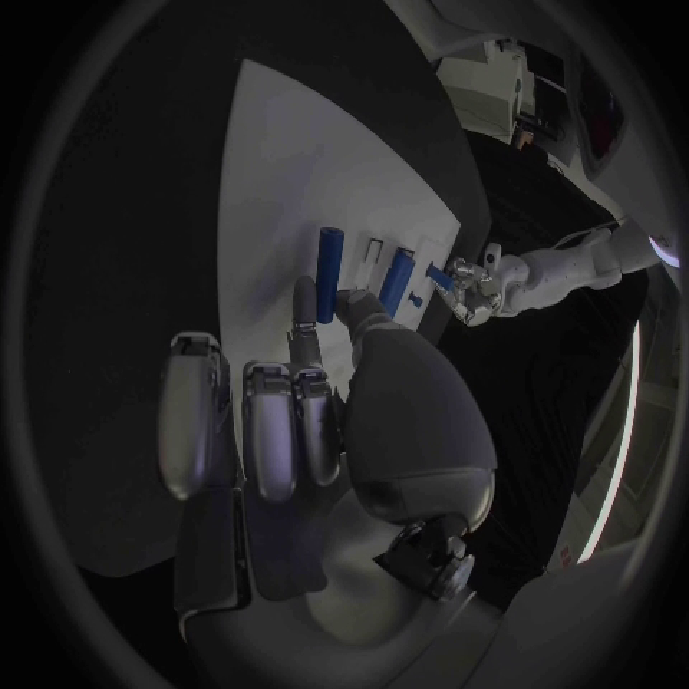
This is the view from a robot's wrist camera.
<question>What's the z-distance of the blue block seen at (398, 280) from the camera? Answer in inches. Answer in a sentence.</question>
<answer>That's 7.2 in.</answer>
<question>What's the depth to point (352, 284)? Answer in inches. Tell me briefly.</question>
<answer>Depth: 7.1 in.</answer>
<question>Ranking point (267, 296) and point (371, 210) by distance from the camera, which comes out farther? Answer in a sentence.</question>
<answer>Point (371, 210), it's more distant.</answer>
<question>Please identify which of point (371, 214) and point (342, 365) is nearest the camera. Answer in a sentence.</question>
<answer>I'd say point (371, 214).</answer>
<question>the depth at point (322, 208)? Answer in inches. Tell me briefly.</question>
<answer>Maybe 4.7 in.</answer>
